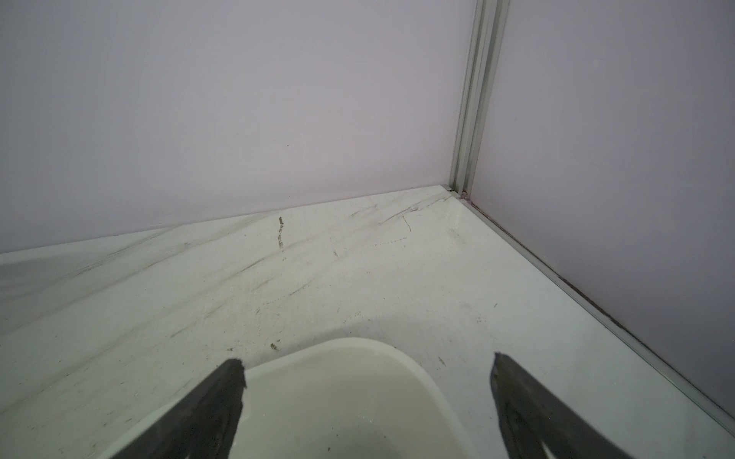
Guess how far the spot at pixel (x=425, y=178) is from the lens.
Approx. 19.2 inches
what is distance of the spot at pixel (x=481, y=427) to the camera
Approx. 6.6 inches
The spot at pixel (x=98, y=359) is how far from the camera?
Approx. 8.3 inches
